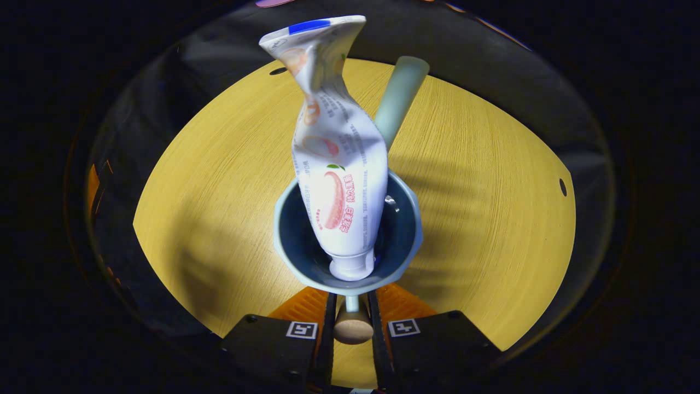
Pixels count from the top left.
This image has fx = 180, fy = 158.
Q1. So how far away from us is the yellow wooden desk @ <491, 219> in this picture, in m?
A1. roughly 0.200 m

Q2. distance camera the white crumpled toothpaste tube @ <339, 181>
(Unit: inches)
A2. roughly 3.0 in

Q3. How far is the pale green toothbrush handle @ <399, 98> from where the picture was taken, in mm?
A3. roughly 64 mm

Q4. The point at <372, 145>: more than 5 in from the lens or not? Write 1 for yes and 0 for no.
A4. 0

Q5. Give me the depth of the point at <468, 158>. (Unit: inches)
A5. roughly 9.2 in

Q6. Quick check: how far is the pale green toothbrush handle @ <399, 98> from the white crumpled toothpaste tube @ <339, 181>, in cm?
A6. roughly 5.1 cm

